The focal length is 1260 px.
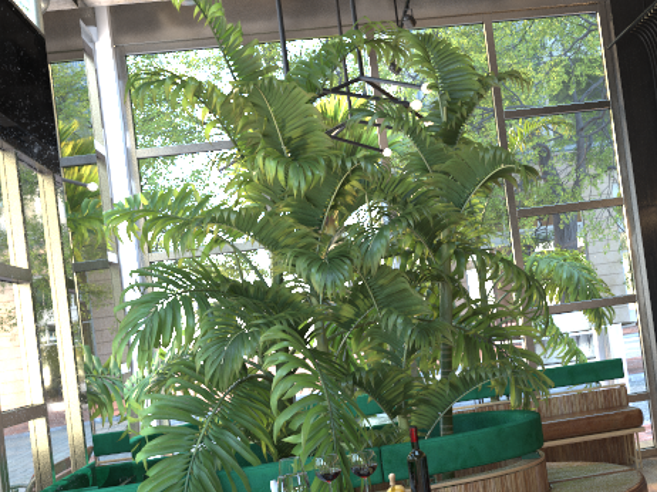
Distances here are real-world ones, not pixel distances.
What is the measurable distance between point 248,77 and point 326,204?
915 mm

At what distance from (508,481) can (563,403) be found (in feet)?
13.7

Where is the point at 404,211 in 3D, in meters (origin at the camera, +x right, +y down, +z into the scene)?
(0.37, -0.17, 6.12)

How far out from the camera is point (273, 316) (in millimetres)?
6021

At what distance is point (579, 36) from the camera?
33.9 ft

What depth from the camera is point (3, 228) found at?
5.97 meters

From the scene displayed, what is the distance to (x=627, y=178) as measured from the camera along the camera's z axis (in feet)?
33.5

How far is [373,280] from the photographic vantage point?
6.30m

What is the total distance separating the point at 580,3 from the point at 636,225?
1.89 meters

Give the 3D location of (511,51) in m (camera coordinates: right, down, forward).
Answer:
(1.49, -1.60, 10.33)

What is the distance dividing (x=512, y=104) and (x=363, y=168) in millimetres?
4556

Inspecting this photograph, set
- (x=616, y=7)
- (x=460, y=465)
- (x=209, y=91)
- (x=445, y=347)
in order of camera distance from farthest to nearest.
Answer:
(x=616, y=7), (x=445, y=347), (x=209, y=91), (x=460, y=465)

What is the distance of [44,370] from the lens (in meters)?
5.93

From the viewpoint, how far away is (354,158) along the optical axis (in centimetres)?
605

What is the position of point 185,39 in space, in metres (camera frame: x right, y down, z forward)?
(-1.09, -1.62, 10.23)

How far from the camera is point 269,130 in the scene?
257 inches

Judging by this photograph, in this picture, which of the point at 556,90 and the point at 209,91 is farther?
the point at 556,90

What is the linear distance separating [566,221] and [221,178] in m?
2.79

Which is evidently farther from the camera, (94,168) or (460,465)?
(94,168)

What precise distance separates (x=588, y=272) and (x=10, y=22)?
5.61 meters

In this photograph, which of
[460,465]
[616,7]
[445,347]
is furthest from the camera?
[616,7]

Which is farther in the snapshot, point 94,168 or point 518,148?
point 518,148

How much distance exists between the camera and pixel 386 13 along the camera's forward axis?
10242mm
